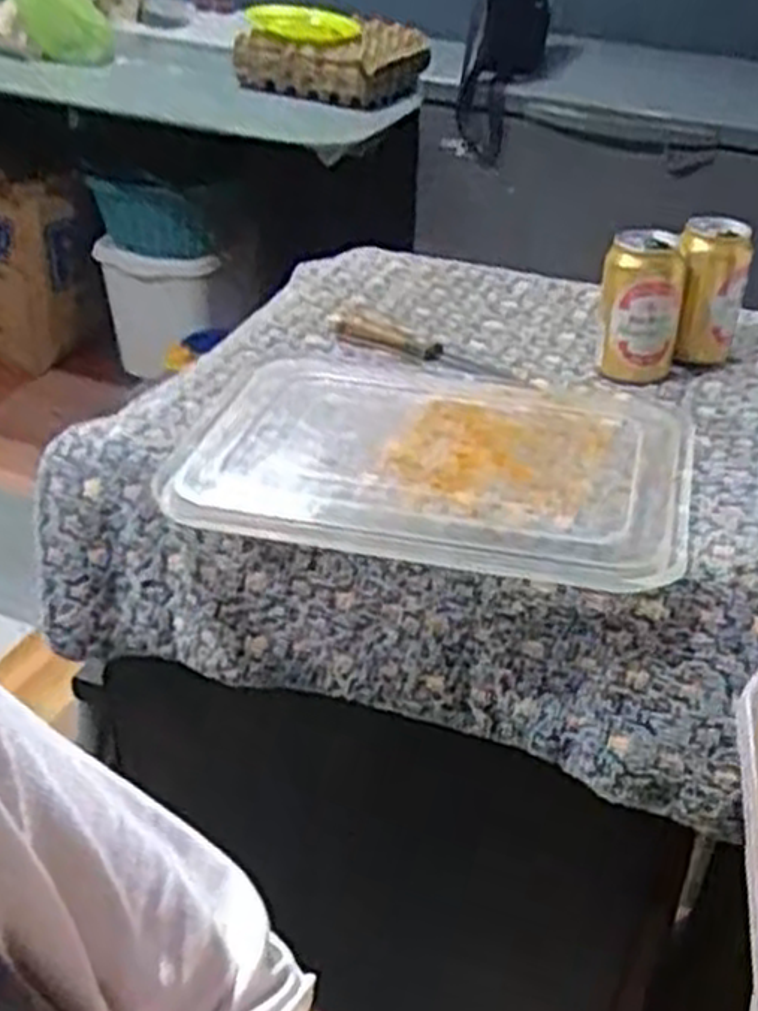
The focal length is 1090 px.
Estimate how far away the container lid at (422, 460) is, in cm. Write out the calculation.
Endpoints: (162, 474), (689, 541)
Real size ≈ 39.4 cm
Size in pixels = √((689 − 162)² + (541 − 474)²) = 531 px
Depth = focal length × real size ÷ size in pixels = 1090 × 39.4 ÷ 531 = 80.9 cm
